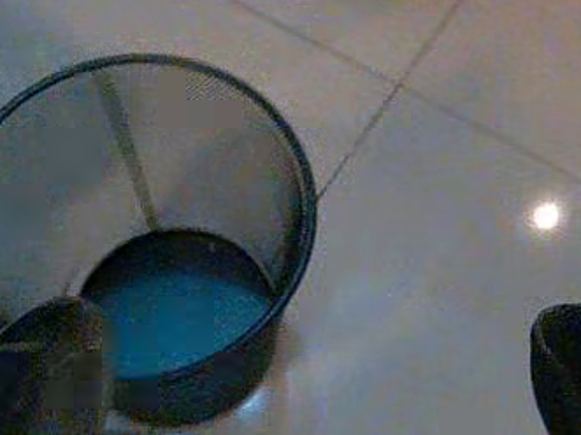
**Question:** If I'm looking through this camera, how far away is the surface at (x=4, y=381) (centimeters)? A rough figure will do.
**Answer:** Roughly 7 cm.

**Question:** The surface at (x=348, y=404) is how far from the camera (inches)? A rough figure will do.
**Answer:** I'd say 25 in.

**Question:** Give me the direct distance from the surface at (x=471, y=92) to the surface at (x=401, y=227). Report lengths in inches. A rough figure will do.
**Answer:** About 7 in apart.

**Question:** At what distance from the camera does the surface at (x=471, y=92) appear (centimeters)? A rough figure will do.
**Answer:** 77 cm from the camera.

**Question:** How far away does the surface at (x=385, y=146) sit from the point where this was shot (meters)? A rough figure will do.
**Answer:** Maybe 0.72 m.

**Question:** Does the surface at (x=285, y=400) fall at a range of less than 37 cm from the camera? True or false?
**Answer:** False

